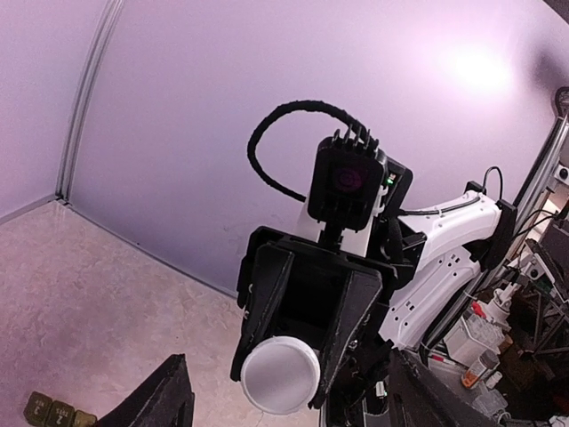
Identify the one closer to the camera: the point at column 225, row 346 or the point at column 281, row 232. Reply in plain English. Of the point at column 225, row 346 and the point at column 281, row 232, the lower depth value goes to the point at column 281, row 232.
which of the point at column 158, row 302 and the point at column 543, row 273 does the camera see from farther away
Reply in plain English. As for the point at column 158, row 302 and the point at column 543, row 273, the farther away is the point at column 543, row 273.
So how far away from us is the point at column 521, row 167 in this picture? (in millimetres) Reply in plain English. The z-distance from the camera to the point at column 521, row 167 is 568 mm.
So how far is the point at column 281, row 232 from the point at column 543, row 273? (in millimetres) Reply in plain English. Taking depth into account, the point at column 281, row 232 and the point at column 543, row 273 are 852 mm apart.
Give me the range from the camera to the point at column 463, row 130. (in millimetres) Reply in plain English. The point at column 463, row 130 is at a depth of 563 mm.
